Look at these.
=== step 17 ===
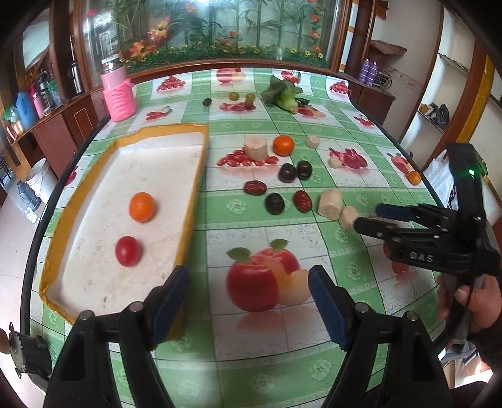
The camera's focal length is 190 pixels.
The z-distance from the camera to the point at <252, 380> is 5.0 in.
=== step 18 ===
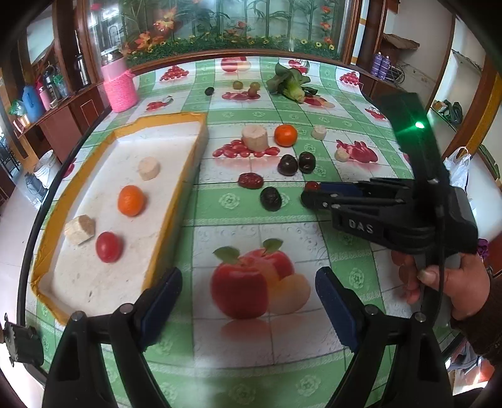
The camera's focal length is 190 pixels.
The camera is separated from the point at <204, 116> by 9.5 in.
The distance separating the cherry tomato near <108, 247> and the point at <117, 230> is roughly 1.6 in.
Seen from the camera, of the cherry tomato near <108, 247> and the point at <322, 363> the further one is the cherry tomato near <108, 247>.
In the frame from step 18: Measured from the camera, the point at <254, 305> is 6.2 in away.
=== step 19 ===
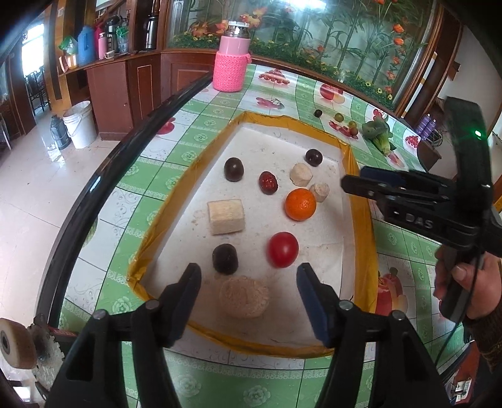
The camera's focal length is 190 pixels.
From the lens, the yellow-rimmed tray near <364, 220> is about 7.3 in away.
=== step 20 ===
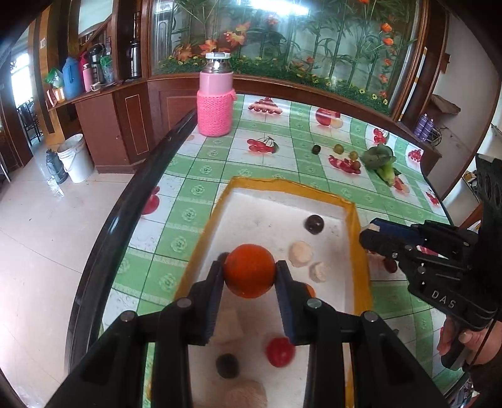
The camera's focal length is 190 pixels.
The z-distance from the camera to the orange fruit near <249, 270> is 4.3 in.
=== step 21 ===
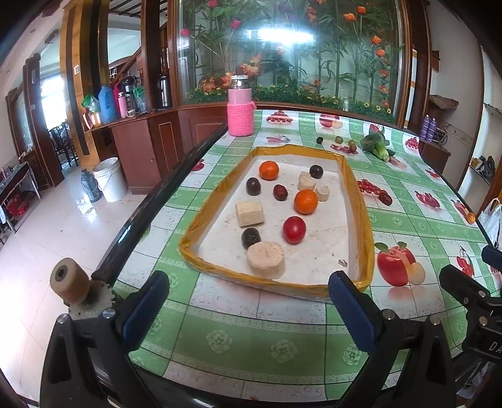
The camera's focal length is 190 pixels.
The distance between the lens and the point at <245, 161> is 13.4 in.
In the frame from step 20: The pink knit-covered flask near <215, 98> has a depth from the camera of 12.6 in.
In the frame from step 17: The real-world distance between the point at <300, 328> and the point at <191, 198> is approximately 6.5 in.
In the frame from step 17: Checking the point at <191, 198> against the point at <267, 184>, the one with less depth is the point at <191, 198>.
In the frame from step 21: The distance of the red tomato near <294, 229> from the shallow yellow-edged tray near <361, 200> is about 3.9 in.
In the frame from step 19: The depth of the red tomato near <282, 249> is 6.4 in.
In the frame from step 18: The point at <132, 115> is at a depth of 13.7 in.
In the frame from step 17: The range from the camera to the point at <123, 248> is 6.6 in.
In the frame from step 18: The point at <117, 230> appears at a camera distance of 7.5 in.
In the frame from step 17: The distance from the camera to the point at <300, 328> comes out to 6.3 in.
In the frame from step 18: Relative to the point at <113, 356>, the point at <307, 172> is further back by 5.2 in.
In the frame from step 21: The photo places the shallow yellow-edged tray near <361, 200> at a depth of 8.5 in.
